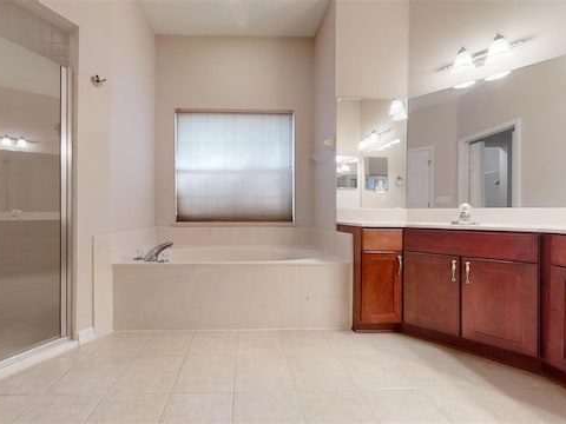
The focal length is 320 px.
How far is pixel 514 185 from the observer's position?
2.44 m

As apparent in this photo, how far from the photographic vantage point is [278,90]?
138 inches

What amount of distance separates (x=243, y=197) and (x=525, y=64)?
2.51 m

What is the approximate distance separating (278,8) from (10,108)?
235 centimetres

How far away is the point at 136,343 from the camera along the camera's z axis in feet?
6.89

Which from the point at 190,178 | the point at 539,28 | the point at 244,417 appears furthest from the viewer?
the point at 190,178

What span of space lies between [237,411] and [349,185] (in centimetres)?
199

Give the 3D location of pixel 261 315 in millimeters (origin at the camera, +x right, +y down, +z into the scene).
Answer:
(-176, 775, 2417)

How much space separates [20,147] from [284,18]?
8.34 ft

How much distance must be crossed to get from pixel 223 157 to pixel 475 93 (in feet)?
7.51

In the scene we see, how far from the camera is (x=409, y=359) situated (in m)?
2.03

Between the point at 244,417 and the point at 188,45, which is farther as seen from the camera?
the point at 188,45

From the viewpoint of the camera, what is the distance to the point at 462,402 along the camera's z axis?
5.32ft

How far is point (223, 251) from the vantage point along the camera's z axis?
3.34 m

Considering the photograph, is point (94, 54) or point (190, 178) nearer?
point (94, 54)

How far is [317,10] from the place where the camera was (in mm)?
3020

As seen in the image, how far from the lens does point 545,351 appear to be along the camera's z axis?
73.2 inches

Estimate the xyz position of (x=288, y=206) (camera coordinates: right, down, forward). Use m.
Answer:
(0.04, -0.06, 3.57)

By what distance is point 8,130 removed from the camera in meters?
2.02

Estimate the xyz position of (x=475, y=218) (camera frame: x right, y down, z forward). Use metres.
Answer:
(1.43, 0.05, 2.61)

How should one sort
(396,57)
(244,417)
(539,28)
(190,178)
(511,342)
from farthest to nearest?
1. (190,178)
2. (396,57)
3. (539,28)
4. (511,342)
5. (244,417)

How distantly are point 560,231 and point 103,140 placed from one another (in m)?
2.79

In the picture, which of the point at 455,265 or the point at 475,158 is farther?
the point at 475,158
